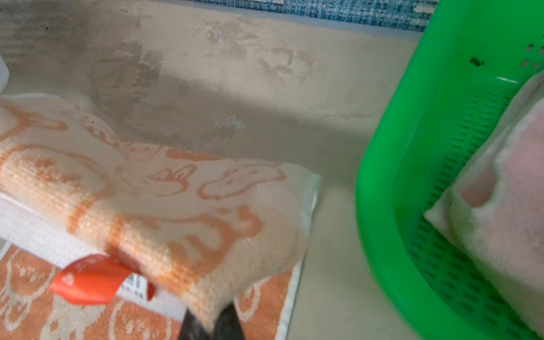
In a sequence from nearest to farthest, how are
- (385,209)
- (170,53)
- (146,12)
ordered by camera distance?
1. (385,209)
2. (170,53)
3. (146,12)

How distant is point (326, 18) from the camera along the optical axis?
37.5 centimetres

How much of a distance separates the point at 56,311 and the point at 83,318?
0.086 feet

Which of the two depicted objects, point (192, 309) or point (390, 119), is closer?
point (192, 309)

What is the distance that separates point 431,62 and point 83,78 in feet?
1.160

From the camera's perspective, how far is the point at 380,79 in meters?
0.308

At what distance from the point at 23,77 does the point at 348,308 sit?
440 mm

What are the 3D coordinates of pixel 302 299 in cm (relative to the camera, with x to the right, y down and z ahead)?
(1.8, 8.6, 23.2)

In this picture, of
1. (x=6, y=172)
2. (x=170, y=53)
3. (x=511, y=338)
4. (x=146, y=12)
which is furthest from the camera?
(x=146, y=12)

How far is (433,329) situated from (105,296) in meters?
0.124

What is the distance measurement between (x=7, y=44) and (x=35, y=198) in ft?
1.451

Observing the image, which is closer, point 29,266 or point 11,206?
point 11,206

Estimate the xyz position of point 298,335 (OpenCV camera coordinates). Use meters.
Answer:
(0.015, 0.105, 0.223)

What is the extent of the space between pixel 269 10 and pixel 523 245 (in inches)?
12.90

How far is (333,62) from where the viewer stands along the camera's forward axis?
31.9 cm

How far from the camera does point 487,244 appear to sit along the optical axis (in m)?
0.201

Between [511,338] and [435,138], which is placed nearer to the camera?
[511,338]

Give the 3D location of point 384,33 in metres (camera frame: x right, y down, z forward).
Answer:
(0.113, -0.136, 0.335)

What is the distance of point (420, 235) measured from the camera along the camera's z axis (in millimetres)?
246

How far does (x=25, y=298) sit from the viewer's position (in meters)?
0.229

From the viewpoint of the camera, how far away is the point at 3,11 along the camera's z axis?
15.56 inches

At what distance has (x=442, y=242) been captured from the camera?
9.60 inches

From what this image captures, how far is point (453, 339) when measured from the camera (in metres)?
0.136
